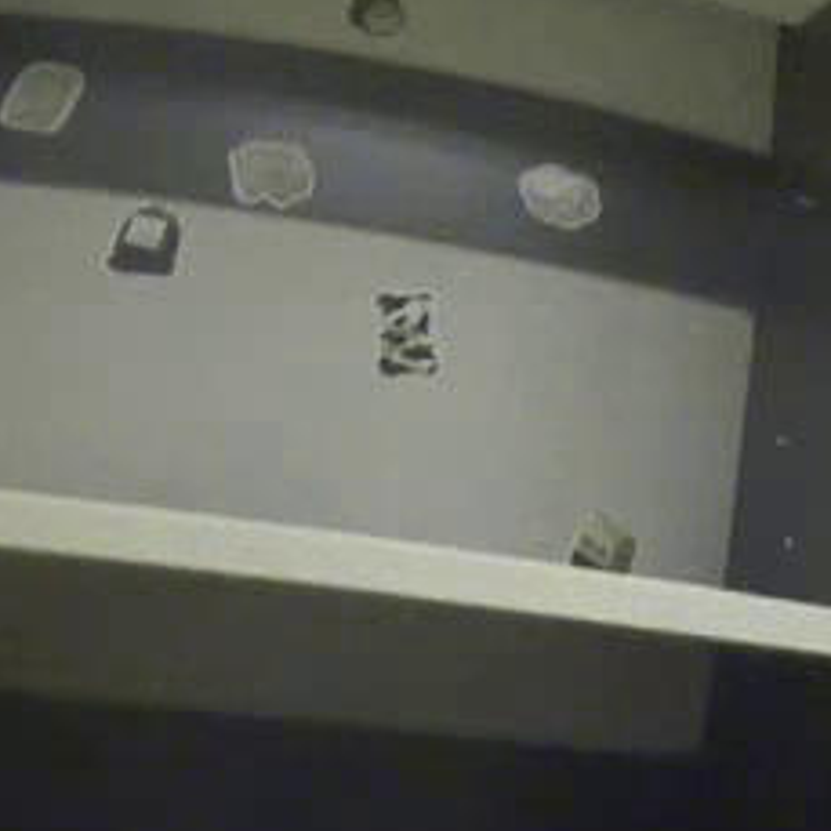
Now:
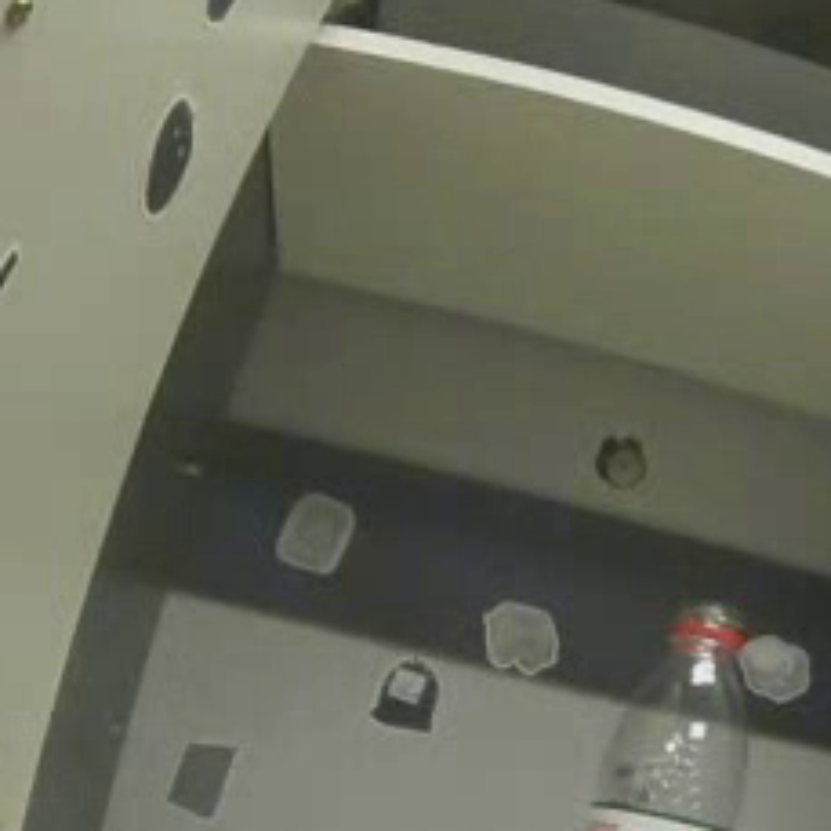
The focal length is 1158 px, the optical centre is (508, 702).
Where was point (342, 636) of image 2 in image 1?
[73, 192]
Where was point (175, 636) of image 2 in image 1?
out of view
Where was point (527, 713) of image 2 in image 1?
[283, 250]
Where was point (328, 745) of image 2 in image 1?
[61, 300]
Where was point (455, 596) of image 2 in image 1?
[197, 144]
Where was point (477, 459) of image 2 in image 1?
[219, 19]
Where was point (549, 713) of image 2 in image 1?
[308, 249]
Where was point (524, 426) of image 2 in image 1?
out of view
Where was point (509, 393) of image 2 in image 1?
out of view
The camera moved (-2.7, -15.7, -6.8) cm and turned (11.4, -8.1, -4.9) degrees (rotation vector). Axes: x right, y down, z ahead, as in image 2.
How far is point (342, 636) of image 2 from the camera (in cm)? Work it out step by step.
Same point in image 1: (73, 192)
Lens distortion: too large to triangulate
Estimated depth ≈ 65.8 cm
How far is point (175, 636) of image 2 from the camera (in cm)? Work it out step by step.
Same point in image 1: out of view, so can't triangulate
Estimated depth ≈ 64.2 cm
